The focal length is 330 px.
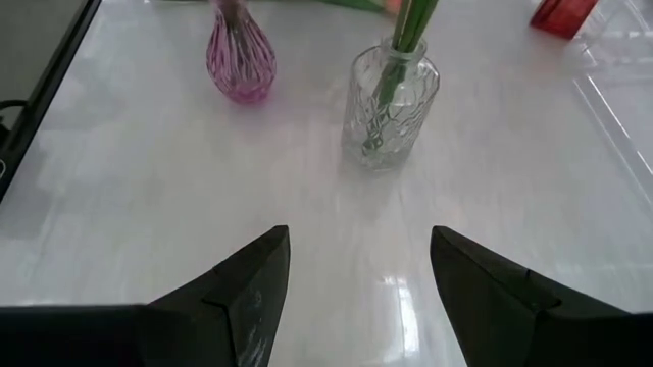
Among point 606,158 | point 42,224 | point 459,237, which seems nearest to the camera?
point 459,237

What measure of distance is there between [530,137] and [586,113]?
0.077m

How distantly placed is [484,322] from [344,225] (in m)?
0.196

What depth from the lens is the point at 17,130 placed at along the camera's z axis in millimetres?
288

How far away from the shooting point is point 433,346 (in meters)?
0.228

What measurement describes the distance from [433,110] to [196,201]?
0.240 meters

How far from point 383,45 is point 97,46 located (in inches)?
12.77

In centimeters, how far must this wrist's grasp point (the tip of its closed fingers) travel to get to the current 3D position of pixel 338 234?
15.7

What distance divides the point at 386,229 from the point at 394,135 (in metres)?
0.077

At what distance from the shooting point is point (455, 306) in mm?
88

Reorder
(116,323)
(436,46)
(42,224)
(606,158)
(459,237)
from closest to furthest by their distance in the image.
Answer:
(116,323) < (459,237) < (42,224) < (606,158) < (436,46)

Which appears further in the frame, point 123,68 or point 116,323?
point 123,68

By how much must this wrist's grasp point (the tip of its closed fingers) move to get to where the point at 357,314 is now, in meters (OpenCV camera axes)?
(0.009, 0.075, 0.127)

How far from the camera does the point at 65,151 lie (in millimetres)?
289

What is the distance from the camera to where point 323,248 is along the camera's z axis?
25.9 centimetres

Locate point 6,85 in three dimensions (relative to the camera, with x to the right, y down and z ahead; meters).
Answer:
(-0.318, -0.098, 0.320)

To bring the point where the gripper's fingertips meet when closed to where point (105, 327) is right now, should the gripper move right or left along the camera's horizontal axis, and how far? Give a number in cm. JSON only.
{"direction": "left", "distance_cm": 3.4}

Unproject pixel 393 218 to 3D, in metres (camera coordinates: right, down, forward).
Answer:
(0.052, 0.028, 0.274)

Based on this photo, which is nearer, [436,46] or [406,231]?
[406,231]

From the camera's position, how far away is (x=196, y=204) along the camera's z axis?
10.69 inches

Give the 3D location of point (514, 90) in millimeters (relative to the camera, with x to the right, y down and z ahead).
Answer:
(198, -102, 351)

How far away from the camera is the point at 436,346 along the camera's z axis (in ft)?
0.750

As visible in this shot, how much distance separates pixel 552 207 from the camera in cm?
28.5

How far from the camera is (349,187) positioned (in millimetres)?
286

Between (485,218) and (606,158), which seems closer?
(485,218)

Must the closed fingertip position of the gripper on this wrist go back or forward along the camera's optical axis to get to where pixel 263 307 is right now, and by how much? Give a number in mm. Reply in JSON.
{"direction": "back", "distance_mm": 34}

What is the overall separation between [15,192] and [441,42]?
0.441 m
